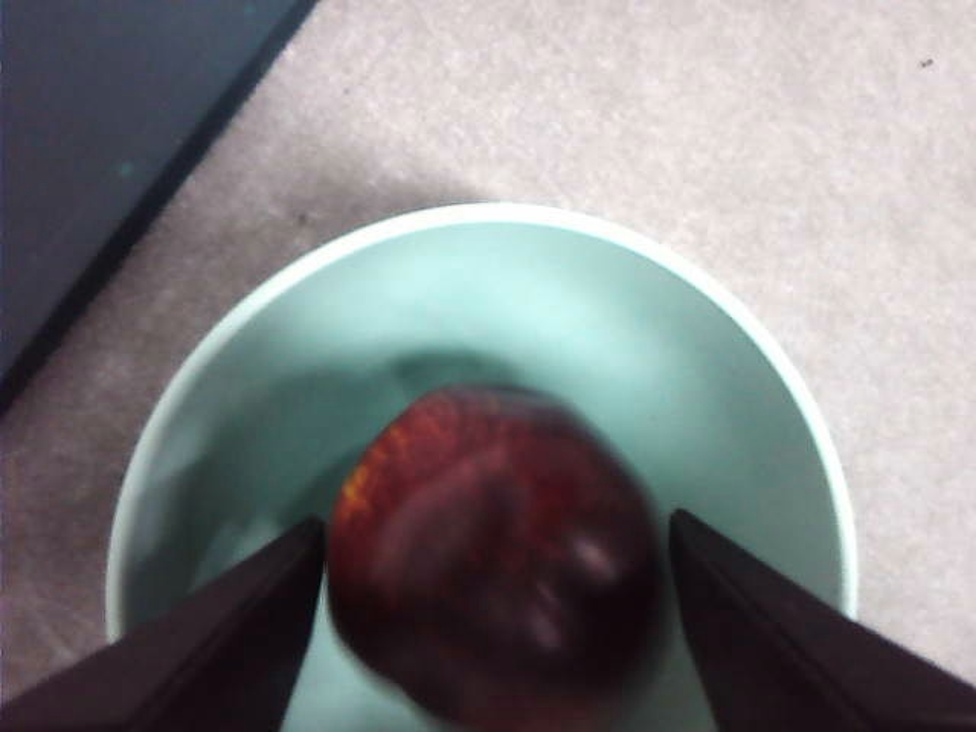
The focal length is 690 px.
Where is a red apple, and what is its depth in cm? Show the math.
Pixel: (493, 545)
Opposite edges: (359, 462), (638, 659)
Size in pixels = sqrt((638 - 359)^2 + (659 - 462)^2) = 342 px
True size: about 5.0 cm
Distance = focal length * true size / size in pixels = 690 * 5.0 / 342 = 10.1 cm
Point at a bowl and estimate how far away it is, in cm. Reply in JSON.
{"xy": [554, 301], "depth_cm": 14.4}
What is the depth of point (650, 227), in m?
0.183
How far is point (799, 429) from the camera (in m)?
0.124
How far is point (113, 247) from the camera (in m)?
0.162
